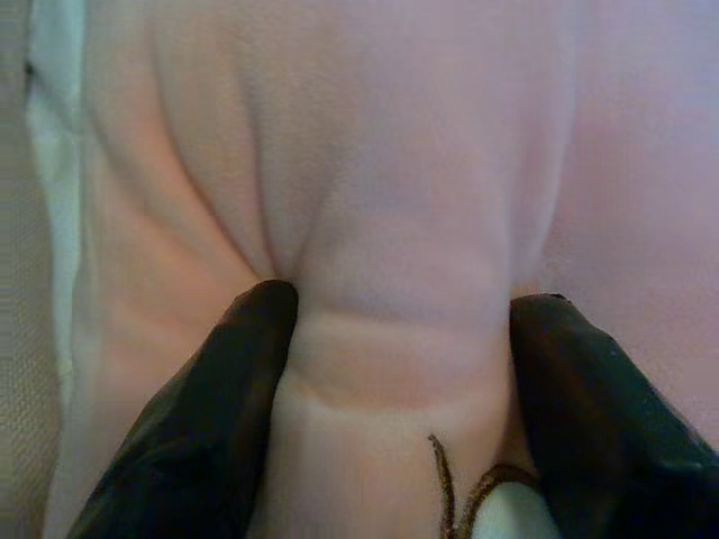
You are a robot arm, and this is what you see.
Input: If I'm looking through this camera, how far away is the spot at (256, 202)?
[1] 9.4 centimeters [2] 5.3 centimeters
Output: [1] 9.4 centimeters
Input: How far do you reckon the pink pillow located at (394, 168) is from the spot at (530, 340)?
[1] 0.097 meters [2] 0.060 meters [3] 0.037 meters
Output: [3] 0.037 meters
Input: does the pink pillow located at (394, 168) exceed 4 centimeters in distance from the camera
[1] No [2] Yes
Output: [2] Yes
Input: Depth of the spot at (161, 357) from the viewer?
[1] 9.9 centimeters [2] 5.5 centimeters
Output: [1] 9.9 centimeters
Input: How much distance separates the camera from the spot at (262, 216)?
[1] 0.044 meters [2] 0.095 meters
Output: [2] 0.095 meters
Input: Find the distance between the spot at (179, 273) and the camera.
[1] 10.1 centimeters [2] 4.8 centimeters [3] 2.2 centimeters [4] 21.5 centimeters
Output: [1] 10.1 centimeters
